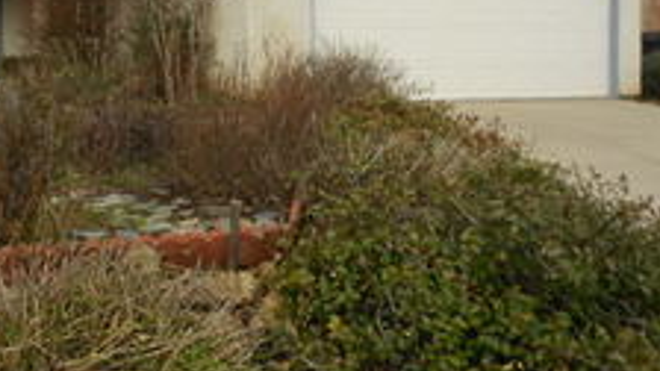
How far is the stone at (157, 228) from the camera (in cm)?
390.0
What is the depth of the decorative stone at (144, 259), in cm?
368.0
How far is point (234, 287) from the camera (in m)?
3.510
